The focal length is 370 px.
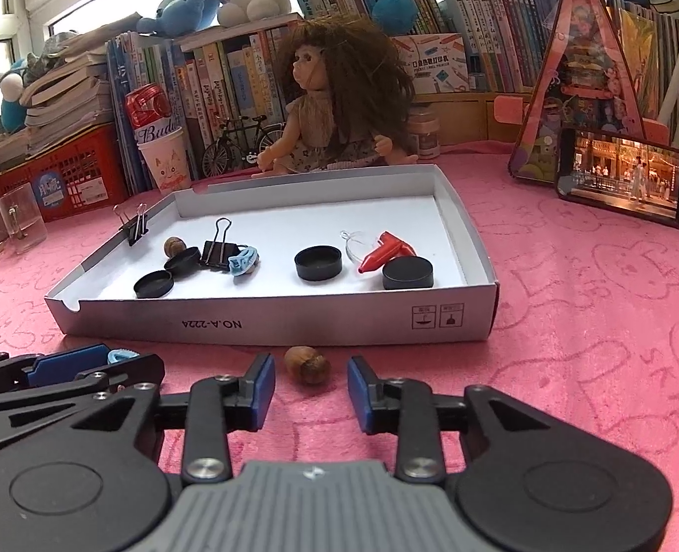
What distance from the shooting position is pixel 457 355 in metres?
0.180

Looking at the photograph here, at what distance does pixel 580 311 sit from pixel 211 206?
375mm

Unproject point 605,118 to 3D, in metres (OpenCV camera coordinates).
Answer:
(0.301, -0.173, 0.306)

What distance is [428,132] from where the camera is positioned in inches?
19.08

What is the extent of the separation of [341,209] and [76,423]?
321 millimetres

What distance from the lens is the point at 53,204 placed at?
575mm

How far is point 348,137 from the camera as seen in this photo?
0.460 meters

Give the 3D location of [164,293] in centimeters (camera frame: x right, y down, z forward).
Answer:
(-13.4, 1.4, 26.2)

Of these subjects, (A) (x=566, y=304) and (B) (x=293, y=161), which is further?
(B) (x=293, y=161)

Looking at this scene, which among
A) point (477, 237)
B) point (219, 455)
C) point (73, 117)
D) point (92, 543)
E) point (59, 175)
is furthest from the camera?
point (59, 175)

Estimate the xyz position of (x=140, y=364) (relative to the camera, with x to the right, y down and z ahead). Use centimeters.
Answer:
(-9.7, 4.4, 15.9)

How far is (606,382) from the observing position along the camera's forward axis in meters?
0.143

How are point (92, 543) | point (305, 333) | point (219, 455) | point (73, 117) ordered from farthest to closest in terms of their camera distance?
point (73, 117) > point (305, 333) > point (219, 455) > point (92, 543)

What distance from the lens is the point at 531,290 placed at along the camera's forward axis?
0.217 m

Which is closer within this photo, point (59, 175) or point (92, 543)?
point (92, 543)

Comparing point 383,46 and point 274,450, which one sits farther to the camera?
point 383,46

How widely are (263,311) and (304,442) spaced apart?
7.0cm

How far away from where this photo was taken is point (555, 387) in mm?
150

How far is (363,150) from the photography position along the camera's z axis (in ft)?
1.516

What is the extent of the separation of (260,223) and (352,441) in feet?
0.855

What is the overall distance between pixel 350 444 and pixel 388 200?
271 millimetres

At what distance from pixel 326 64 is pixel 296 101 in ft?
0.260

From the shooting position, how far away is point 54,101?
18.52 inches
